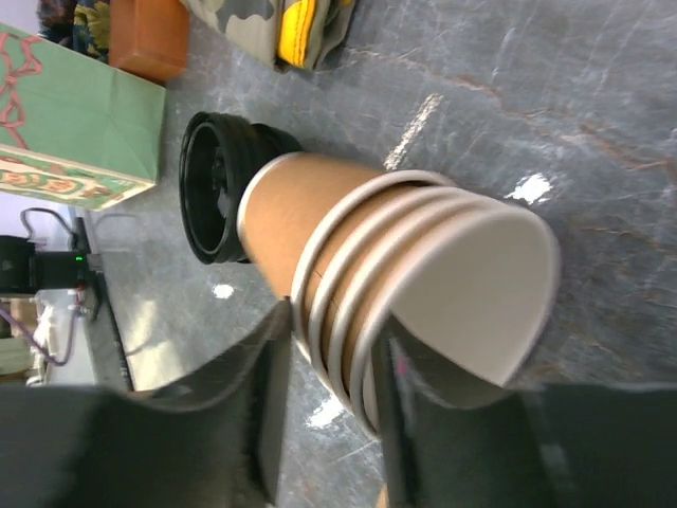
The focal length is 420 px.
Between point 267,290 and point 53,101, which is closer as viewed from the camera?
point 267,290

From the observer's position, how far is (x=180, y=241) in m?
0.42

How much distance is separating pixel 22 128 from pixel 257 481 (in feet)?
1.33

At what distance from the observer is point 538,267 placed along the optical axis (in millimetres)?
143

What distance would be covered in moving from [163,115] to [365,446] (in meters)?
0.40

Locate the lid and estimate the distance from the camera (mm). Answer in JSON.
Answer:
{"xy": [212, 200], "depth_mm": 274}

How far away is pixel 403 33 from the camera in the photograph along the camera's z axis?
0.21 meters

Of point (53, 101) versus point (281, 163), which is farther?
point (53, 101)

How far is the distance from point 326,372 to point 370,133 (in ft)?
0.48

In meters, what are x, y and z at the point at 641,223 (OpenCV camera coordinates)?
(0.104, -0.011, 0.140)

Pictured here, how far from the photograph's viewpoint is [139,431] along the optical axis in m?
0.04

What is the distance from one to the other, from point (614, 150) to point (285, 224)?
0.12 metres

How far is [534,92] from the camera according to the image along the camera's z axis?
16.6 cm

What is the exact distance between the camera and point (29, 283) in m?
0.61

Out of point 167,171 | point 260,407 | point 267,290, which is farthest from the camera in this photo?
point 167,171

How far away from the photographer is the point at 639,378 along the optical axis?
14.1 cm

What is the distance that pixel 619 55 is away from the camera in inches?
5.71

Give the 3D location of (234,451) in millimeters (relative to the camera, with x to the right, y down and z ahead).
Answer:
(-15, 29, 61)
